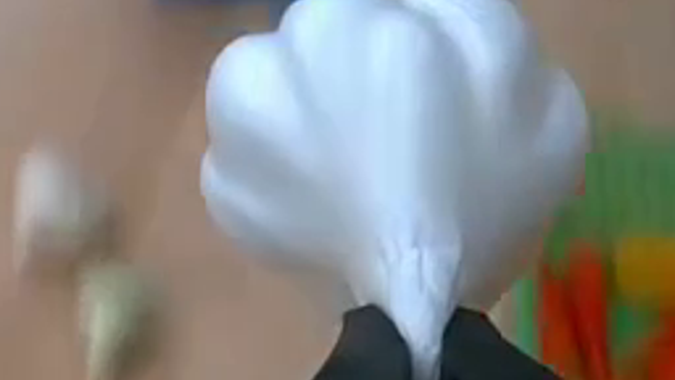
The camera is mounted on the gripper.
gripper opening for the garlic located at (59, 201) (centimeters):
3.3
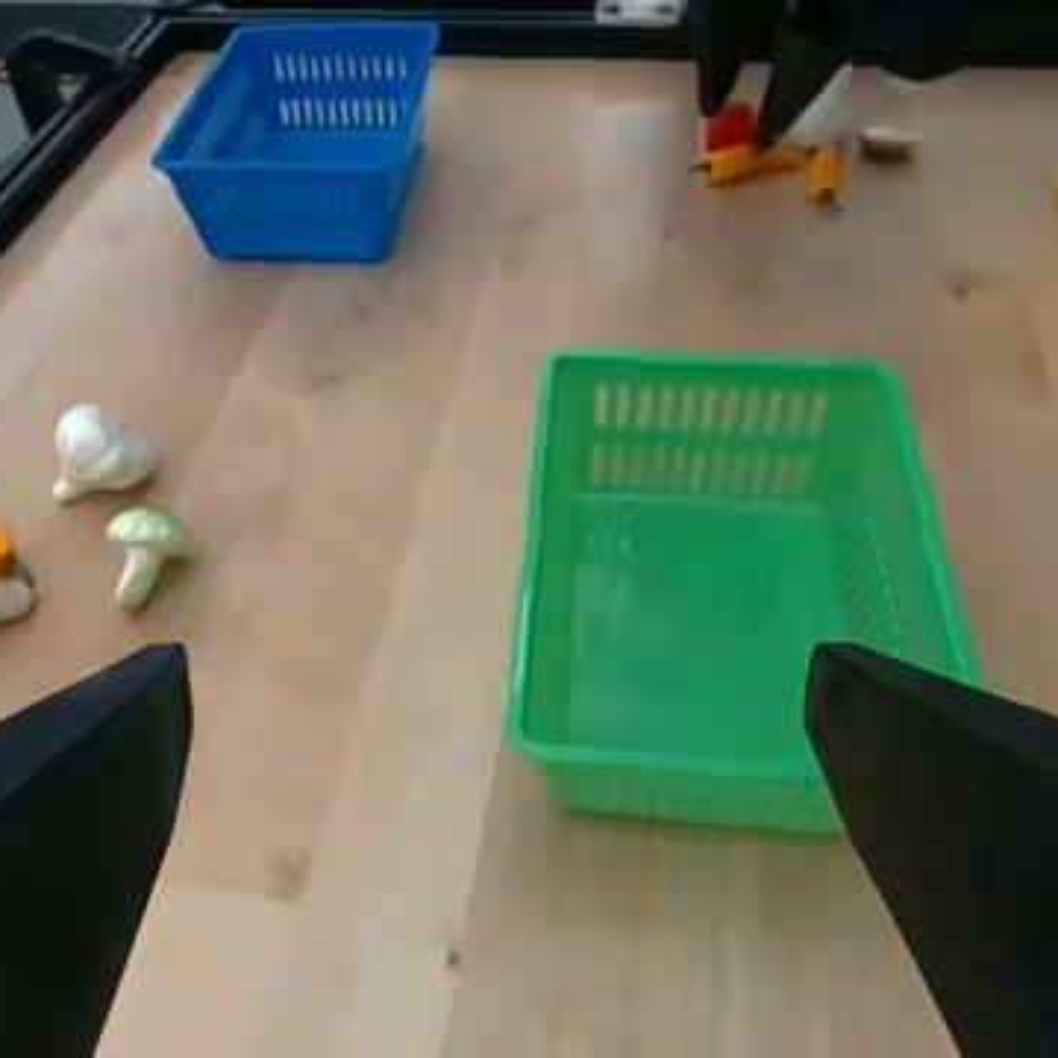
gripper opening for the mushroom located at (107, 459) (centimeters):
3.5
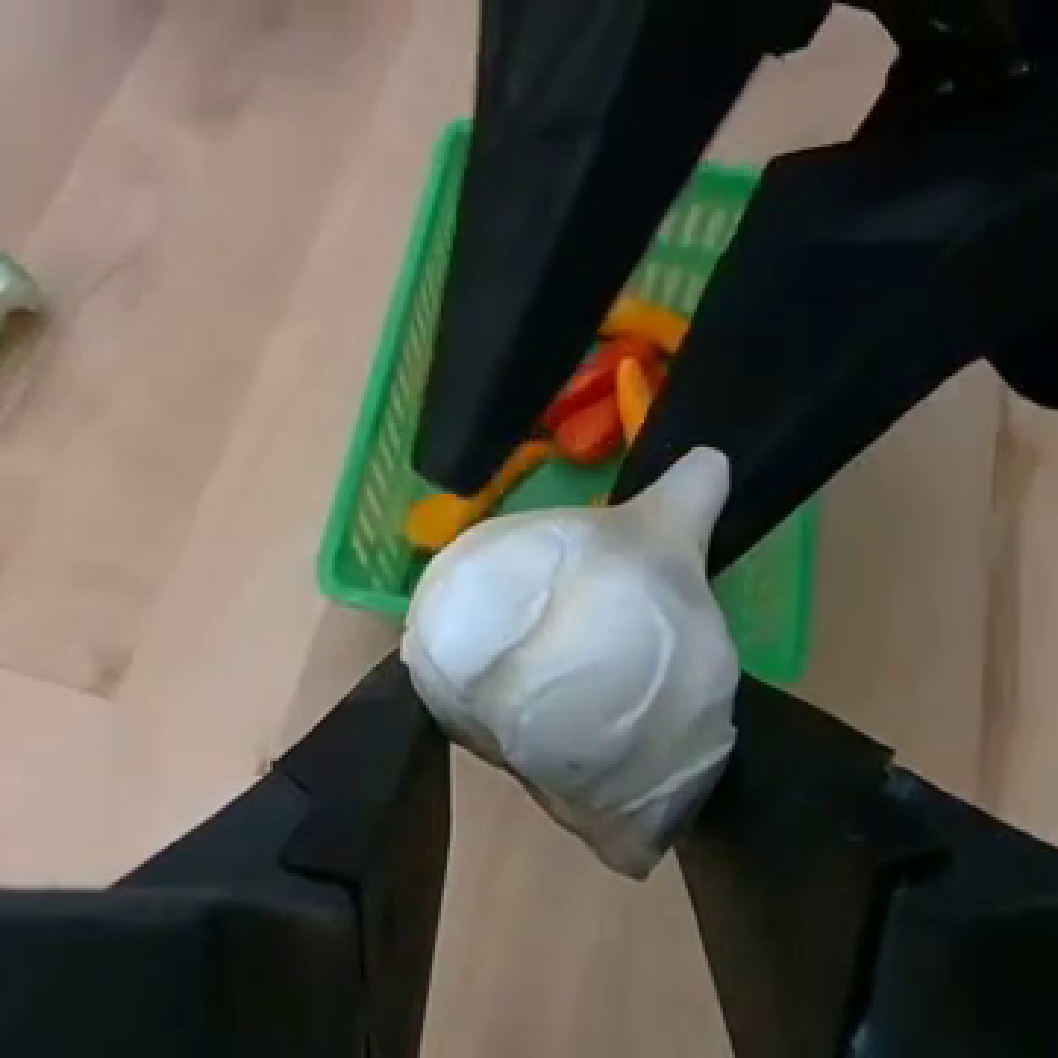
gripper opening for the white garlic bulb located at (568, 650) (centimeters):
2.7
